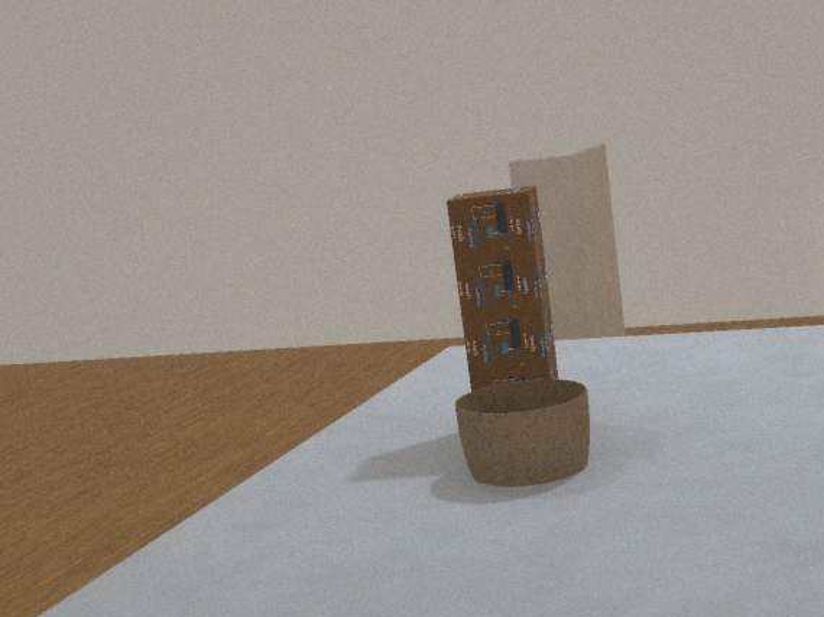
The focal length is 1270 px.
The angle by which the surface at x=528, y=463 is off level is 82°.
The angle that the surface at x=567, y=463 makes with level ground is 79°.
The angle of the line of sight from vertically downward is 81°.
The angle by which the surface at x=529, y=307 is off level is 90°.
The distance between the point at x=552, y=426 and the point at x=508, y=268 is 18.5 cm.
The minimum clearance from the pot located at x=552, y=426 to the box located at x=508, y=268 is 4.0 cm.
